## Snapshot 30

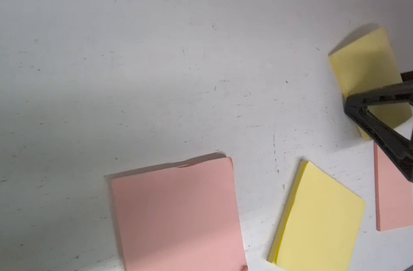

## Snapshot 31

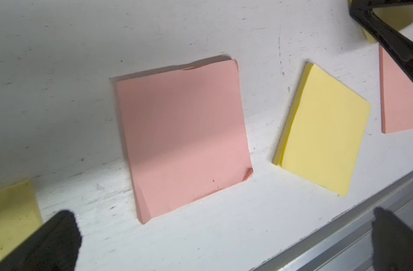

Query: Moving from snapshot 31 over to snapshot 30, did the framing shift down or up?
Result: up
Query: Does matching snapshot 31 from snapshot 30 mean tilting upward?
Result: no
